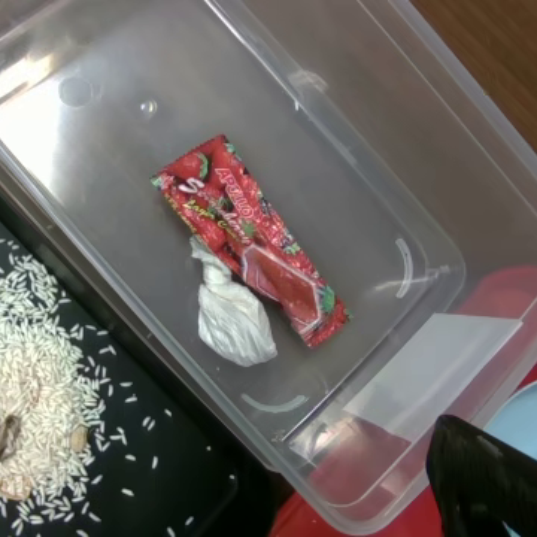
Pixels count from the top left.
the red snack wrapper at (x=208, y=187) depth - 0.282m.
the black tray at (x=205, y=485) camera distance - 0.279m.
